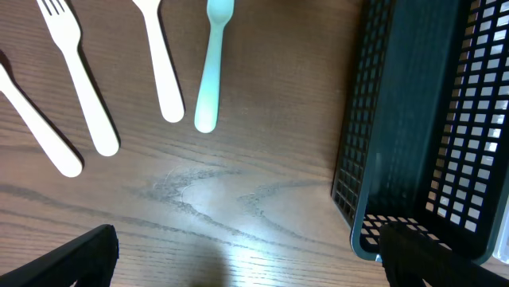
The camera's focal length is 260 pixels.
- If you covered the right half of this photo with your hand, would most of the fork at <64, 29> still be visible?
- yes
- Which side should I shove the black basket at <421, 171> from, left or right, so it slides out of the frame across the closer side edge?
- left
- Poking the black basket at <421, 171> so it moves away from the image's vertical centre line: right or left side?
- left
- What sign is the fork at <64, 29>'s horizontal offset from centre if rightward counts as positive, negative or positive?
- negative
